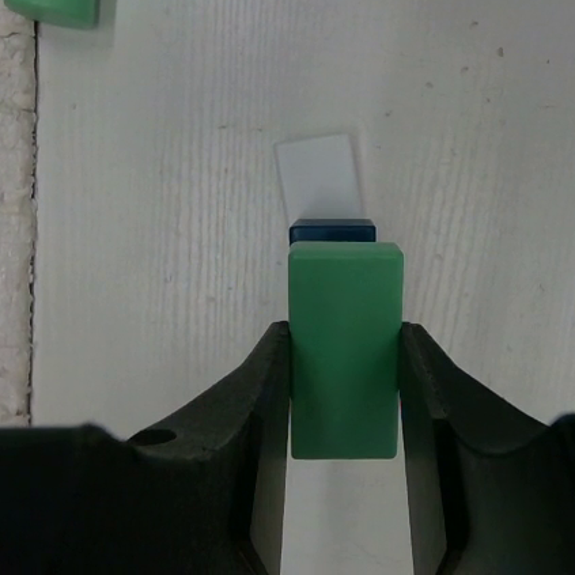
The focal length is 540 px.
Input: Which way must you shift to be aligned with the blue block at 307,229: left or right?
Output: Left.
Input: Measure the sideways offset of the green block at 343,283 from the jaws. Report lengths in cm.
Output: Should be 0.2 cm to the left.
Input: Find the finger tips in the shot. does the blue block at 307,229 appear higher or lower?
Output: The blue block at 307,229 is higher in the shot.
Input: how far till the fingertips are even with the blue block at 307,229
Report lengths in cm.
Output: 4.4 cm or so.
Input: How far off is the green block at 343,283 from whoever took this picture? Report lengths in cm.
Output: 13.2 cm.
